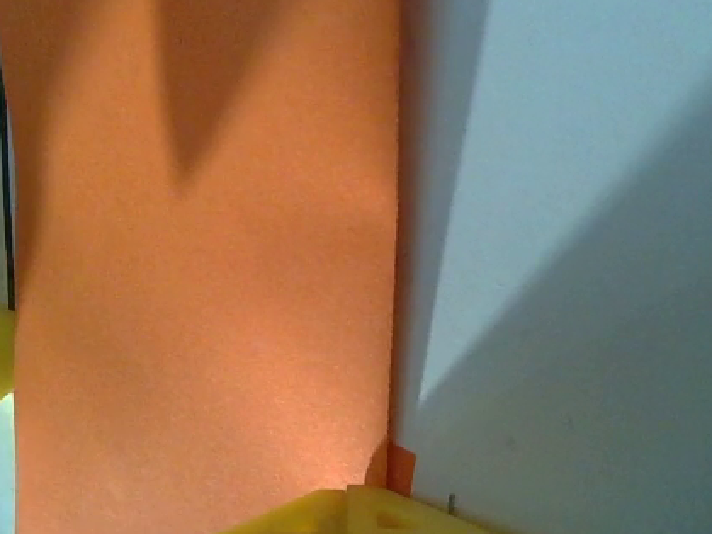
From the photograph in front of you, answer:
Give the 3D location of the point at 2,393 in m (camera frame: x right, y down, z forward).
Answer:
(-0.084, 0.030, 0.154)

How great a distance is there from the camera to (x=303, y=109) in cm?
8.9

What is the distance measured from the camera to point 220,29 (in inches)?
3.77

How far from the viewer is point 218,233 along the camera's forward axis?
0.337ft

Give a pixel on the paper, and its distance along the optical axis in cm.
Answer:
[204,237], 10.5 cm

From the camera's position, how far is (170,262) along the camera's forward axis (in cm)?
11.1

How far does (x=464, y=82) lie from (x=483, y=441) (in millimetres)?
42

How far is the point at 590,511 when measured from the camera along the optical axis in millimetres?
73

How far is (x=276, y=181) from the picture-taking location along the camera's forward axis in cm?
9.3

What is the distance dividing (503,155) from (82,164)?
8.3 cm

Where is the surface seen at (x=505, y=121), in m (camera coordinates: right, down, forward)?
(0.016, -0.016, 0.074)

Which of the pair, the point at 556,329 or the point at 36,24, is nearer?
the point at 556,329

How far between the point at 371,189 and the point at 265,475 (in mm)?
49

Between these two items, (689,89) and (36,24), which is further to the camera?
(36,24)

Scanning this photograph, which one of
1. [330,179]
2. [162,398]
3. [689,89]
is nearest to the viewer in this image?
[689,89]

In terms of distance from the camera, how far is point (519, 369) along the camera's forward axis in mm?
77

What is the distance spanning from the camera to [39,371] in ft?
0.468
